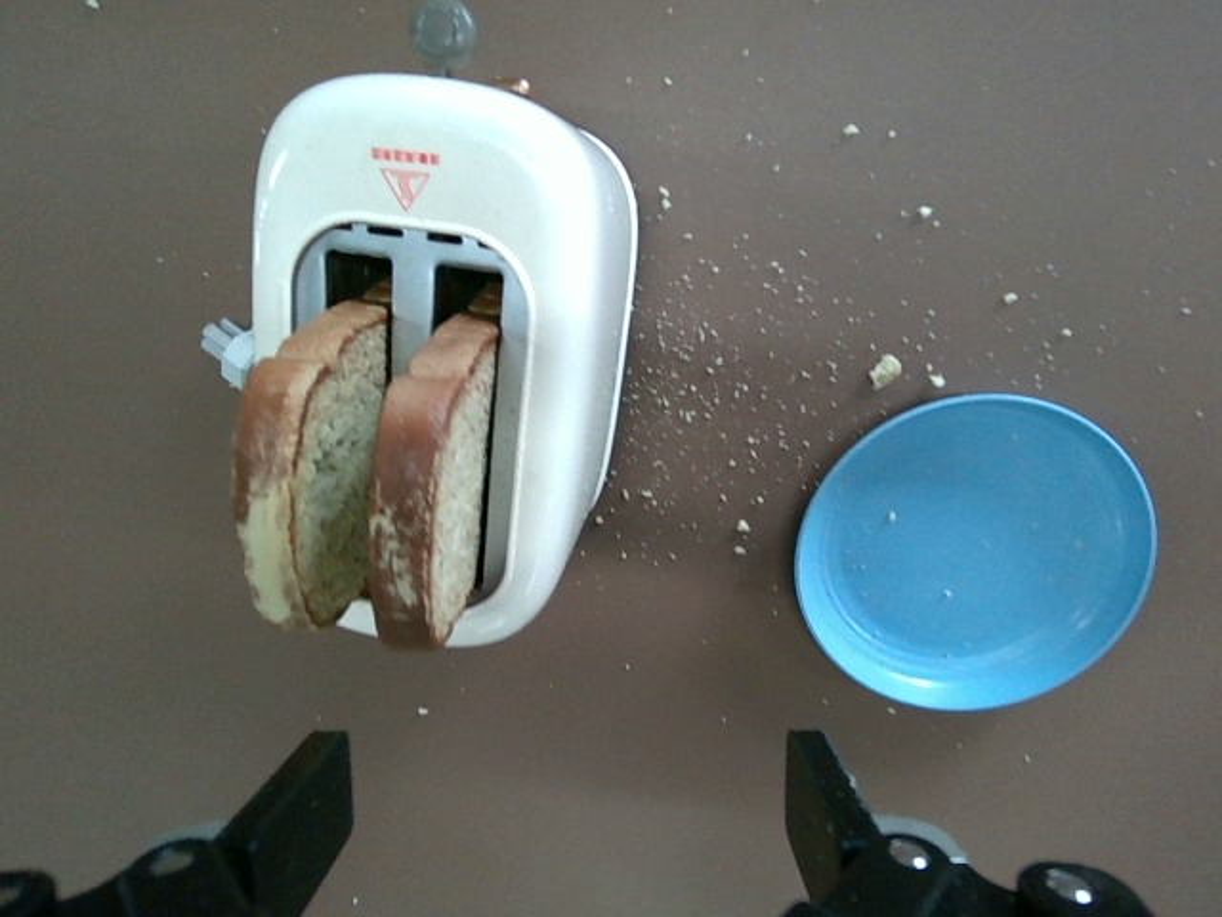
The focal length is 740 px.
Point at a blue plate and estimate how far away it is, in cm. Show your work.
Location: (978, 543)
Edge pixels: (797, 553), (1154, 553)
Size in pixels = 1154 − 797 = 357 px
Actual size ≈ 19.7 cm
Depth = focal length × actual size ÷ size in pixels = 740 × 19.7 ÷ 357 = 40.8 cm
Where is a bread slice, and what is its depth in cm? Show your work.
Location: (312, 400)
Edge pixels: (288, 627), (320, 315)
Size in pixels = √((320 − 288)² + (627 − 315)²) = 314 px
Actual size ≈ 10.4 cm
Depth = focal length × actual size ÷ size in pixels = 740 × 10.4 ÷ 314 = 24.5 cm
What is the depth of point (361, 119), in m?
0.247
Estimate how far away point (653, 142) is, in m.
0.390
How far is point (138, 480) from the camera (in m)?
0.481
